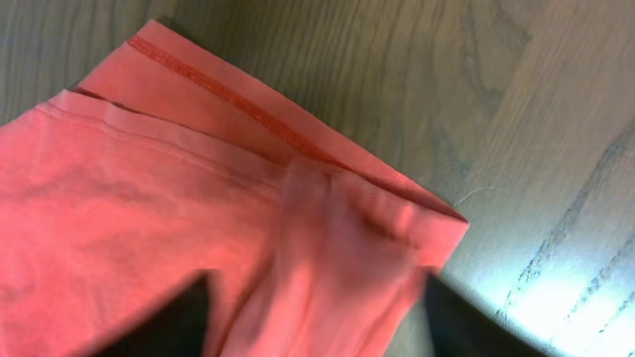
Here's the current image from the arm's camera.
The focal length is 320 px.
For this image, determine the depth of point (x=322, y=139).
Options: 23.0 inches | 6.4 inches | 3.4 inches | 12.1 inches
6.4 inches
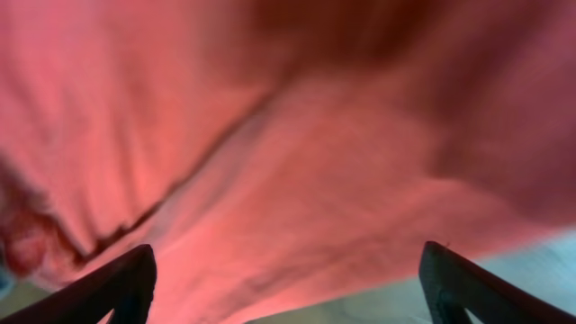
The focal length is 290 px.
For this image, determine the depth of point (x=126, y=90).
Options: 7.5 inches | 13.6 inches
7.5 inches
